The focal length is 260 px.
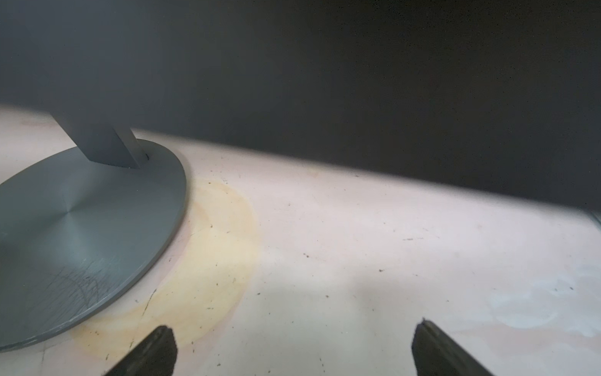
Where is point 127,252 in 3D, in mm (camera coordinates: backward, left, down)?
(-195, 135, 47)

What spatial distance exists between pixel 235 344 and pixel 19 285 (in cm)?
16.8

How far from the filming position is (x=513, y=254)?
199 mm

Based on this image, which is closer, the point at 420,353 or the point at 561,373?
the point at 420,353

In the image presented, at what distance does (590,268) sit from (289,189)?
0.232 metres

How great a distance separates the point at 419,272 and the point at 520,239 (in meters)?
0.089

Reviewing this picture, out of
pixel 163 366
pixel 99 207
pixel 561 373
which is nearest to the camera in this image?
pixel 163 366

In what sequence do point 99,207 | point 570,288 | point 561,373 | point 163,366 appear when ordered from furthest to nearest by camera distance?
point 99,207 → point 570,288 → point 561,373 → point 163,366

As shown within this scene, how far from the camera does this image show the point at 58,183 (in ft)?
0.798

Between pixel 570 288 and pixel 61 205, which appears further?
pixel 61 205

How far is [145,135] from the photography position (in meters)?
0.300

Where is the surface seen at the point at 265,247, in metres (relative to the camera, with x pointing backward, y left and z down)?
(-0.207, 0.029, 0.045)

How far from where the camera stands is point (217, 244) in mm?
210

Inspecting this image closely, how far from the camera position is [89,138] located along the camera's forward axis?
244 mm

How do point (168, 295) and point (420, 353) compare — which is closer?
point (420, 353)

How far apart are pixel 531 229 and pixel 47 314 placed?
36.2 cm

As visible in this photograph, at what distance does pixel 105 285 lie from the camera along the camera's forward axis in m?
0.178

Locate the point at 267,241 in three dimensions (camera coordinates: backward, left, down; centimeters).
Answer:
(-21.1, 2.8, 4.1)

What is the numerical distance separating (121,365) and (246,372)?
10.3 cm

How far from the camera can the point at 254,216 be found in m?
0.227

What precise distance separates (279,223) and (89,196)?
0.180m

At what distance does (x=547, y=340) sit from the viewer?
6.39 inches

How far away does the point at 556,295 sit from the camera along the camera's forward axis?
0.180 metres
